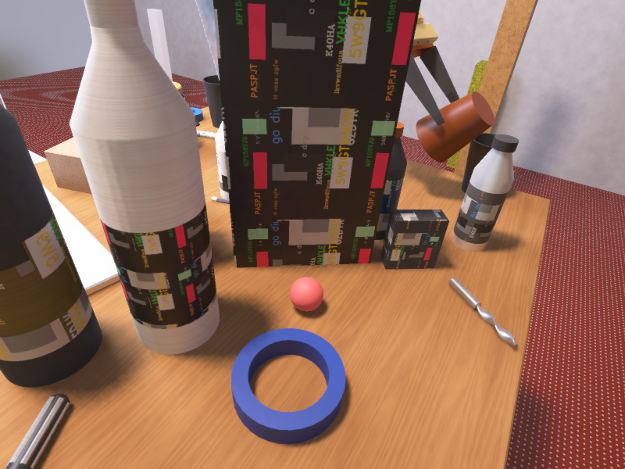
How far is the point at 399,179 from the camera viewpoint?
52.2 centimetres

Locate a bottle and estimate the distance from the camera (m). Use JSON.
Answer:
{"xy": [485, 195], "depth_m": 0.513}

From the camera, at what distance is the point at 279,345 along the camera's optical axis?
1.269 feet

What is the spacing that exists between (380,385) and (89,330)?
0.962 ft

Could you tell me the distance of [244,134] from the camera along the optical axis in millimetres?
399

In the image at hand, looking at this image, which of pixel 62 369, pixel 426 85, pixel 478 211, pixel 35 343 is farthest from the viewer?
pixel 426 85

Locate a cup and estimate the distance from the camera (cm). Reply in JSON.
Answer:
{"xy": [455, 127], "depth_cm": 59.3}

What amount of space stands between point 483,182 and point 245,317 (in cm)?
35.5

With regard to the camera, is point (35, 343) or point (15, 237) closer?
point (15, 237)

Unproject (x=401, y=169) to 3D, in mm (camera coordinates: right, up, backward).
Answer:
(120, 88, -512)

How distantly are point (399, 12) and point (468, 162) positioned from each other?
402 mm

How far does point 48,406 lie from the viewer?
0.322 m

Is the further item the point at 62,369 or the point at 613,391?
the point at 613,391

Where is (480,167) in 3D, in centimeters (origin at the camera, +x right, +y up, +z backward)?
(22.7, 9.0, -51.0)

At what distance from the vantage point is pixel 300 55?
0.360 metres

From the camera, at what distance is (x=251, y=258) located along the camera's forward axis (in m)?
0.498

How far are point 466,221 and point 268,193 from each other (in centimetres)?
29.5

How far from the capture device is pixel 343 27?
0.350 metres

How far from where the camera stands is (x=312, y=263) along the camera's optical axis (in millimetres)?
516
